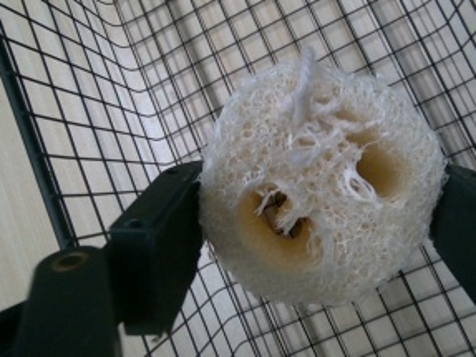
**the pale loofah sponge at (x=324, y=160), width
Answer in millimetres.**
49 mm

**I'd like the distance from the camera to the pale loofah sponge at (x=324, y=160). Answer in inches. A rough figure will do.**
3 in

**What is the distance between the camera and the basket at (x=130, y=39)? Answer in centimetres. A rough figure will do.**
19 cm

